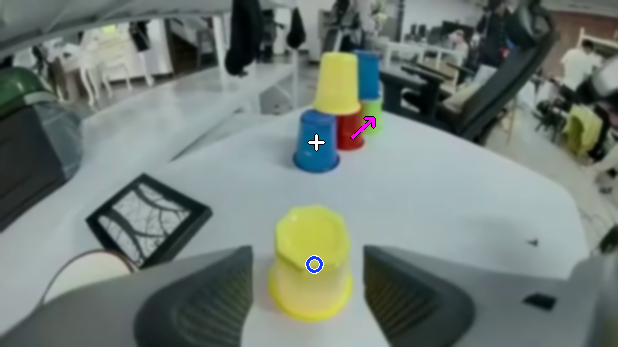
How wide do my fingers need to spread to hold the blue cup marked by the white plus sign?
5.5 cm

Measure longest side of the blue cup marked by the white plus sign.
8.9 cm

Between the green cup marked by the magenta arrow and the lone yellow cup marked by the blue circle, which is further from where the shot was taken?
the green cup

